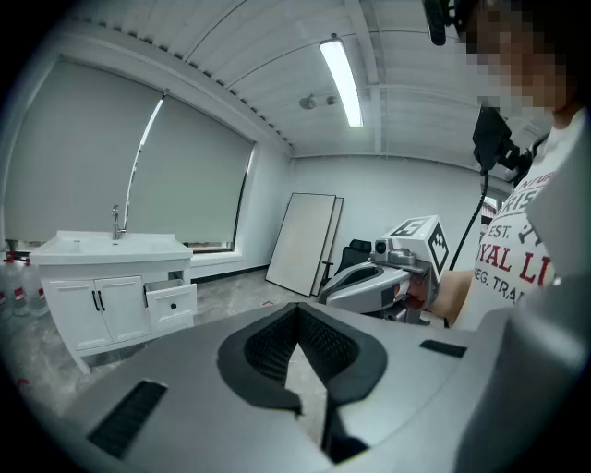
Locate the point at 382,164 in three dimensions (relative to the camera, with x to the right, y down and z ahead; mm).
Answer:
(1705, -1399, 2311)

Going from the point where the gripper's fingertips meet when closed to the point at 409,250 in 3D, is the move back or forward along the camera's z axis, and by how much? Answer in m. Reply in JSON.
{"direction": "forward", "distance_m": 0.036}

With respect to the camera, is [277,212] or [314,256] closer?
[314,256]

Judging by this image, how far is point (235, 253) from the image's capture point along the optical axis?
2558mm

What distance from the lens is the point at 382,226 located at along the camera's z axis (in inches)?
89.13

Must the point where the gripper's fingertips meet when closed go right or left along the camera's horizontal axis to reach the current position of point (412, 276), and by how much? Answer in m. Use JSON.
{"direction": "right", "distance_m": 0.132}

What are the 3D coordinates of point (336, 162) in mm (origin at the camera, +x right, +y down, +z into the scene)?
(877, -1596, 2744)

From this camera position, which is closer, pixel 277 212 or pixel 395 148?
pixel 395 148

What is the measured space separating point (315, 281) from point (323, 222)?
102.8 centimetres

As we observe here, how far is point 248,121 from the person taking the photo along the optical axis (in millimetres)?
1957

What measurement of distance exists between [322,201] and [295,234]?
78.2 cm

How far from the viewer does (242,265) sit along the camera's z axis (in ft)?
8.52

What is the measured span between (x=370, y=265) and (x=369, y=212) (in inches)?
101.96

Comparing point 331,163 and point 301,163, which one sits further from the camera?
point 301,163

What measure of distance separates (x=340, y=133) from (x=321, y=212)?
1.59 metres

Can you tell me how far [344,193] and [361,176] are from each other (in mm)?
479

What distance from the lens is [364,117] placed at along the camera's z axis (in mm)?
1687

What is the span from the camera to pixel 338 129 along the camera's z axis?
214.2 centimetres

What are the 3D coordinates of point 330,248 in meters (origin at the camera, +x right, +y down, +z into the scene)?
(0.585, 0.208, 2.341)

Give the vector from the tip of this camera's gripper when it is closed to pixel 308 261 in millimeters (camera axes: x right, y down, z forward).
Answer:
(212, 389, 2227)

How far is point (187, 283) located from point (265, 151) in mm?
2680

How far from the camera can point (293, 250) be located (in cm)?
250.2

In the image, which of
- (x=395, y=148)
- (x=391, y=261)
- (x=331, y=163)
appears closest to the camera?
(x=391, y=261)

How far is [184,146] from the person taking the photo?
146.7 cm

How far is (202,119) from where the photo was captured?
153.4 cm

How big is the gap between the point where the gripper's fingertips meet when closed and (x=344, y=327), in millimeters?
46

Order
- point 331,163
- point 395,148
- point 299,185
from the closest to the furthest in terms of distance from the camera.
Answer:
1. point 395,148
2. point 331,163
3. point 299,185
